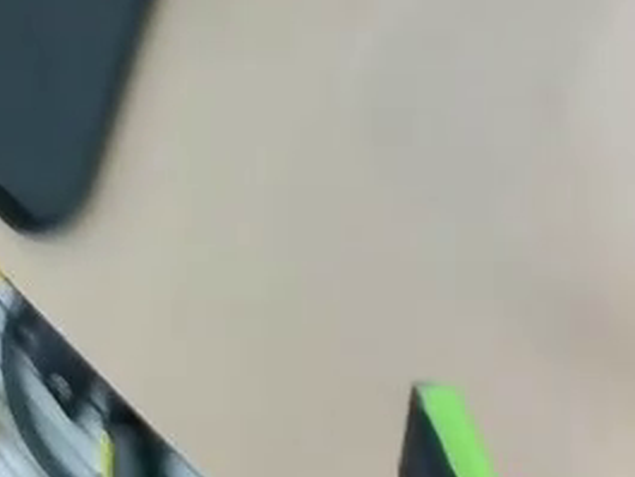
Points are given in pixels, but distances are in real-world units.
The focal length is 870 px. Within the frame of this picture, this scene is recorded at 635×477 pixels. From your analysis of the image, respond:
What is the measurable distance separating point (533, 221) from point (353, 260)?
0.096 m

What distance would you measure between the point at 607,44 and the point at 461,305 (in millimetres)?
133

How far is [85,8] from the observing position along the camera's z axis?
1.714 feet

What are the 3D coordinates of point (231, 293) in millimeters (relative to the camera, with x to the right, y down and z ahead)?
(-47, 30, 474)

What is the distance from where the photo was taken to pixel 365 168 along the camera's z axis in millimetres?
420

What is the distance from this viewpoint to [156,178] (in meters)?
0.499

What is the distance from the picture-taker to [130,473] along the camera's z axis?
2.264 ft

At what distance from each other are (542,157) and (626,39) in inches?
2.45

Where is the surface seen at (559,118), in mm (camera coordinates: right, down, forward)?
(105, -49, 363)

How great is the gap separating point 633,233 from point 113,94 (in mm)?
311

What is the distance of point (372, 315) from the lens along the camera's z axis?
423 mm

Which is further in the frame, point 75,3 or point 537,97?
point 75,3

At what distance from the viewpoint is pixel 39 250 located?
1.861 ft

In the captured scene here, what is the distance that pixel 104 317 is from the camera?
53.5 cm

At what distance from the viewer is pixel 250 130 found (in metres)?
0.458

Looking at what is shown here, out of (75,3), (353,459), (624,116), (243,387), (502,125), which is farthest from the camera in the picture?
(75,3)

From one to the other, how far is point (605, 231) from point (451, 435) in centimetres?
25.2

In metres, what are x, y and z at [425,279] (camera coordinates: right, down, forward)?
(0.051, 0.019, 0.406)

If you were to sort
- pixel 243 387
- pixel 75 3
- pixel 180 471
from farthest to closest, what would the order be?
pixel 180 471 → pixel 75 3 → pixel 243 387

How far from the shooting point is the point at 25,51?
1.839 ft

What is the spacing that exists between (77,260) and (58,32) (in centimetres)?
15.1

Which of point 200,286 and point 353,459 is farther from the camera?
point 200,286

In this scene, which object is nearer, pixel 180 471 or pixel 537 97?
pixel 537 97
